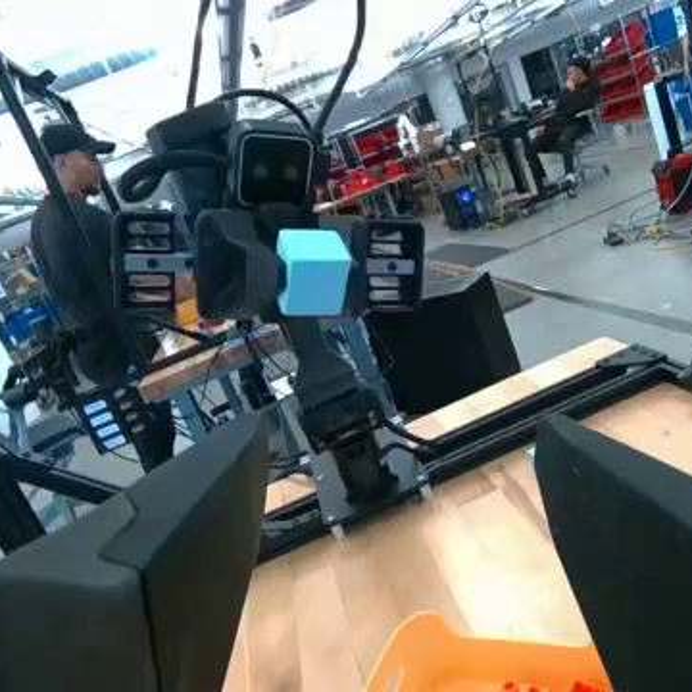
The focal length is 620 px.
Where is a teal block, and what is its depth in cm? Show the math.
Pixel: (310, 248)
Opposite edges: (285, 272), (348, 272)
Size in the image = 348 − 285 = 63 px
Real size ≈ 3.1 cm
Depth = focal length × real size / size in the image = 620 × 3.1 / 63 = 30.5 cm
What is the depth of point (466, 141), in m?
5.758
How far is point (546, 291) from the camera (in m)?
4.160
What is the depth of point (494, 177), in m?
5.955
